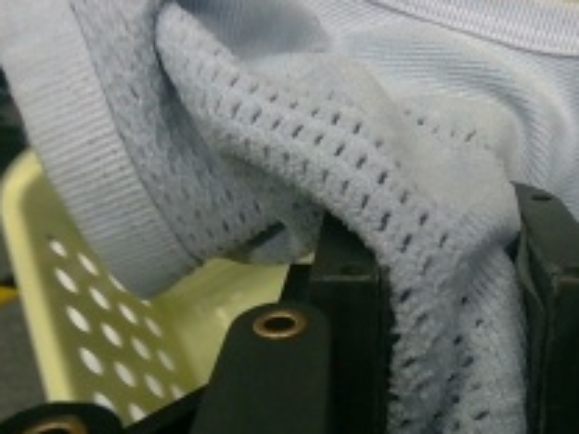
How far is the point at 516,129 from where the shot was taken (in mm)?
135

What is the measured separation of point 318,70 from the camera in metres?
0.113

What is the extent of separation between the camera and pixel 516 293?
90 millimetres

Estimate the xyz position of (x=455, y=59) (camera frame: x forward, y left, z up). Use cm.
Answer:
(14.3, -4.0, 3.8)

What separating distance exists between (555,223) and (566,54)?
0.063 meters

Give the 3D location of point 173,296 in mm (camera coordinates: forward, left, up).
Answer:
(263, 47, -34)

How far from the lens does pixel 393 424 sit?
0.086 metres

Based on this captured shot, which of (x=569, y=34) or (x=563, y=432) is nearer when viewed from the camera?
(x=563, y=432)

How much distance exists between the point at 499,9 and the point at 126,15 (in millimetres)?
86

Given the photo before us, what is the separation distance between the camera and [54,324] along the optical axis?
0.181 meters

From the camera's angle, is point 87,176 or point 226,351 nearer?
point 226,351

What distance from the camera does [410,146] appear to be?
100 millimetres

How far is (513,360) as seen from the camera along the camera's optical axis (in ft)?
0.277

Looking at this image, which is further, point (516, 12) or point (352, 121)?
point (516, 12)

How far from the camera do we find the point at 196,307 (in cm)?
26.1

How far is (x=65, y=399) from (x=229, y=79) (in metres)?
0.106

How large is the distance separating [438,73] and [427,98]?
0.061 feet

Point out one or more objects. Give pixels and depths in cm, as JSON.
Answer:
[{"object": "cloth", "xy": [435, 201], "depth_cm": 8.9}]
